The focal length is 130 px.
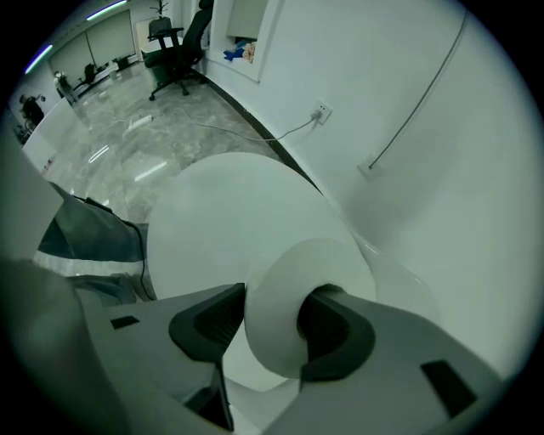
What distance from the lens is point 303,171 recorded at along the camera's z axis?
0.808 metres

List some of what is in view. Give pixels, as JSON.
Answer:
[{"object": "toilet paper roll", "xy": [293, 284]}]
